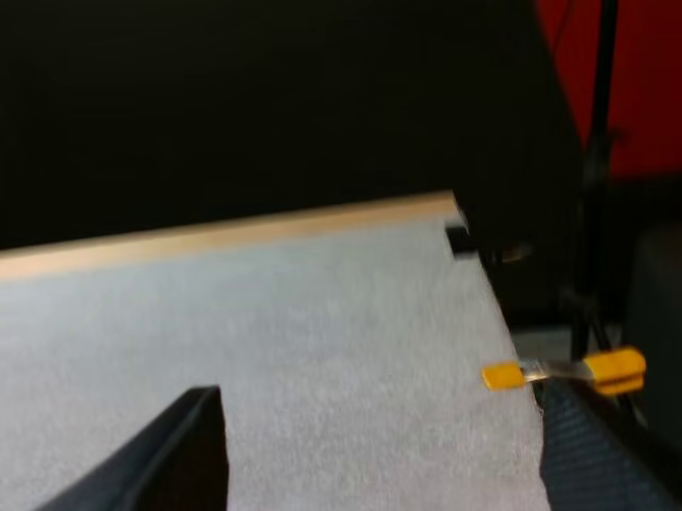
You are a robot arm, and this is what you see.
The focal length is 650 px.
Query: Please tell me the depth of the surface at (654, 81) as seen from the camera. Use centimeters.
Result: 116.8 cm.
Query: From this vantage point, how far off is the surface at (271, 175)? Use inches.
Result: 40.6 in from the camera.
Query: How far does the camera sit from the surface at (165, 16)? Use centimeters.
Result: Estimated at 91.7 cm.
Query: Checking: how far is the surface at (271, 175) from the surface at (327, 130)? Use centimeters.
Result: Estimated: 11.4 cm.
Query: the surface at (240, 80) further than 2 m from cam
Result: No.
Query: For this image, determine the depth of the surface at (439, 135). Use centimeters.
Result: 107.0 cm from the camera.
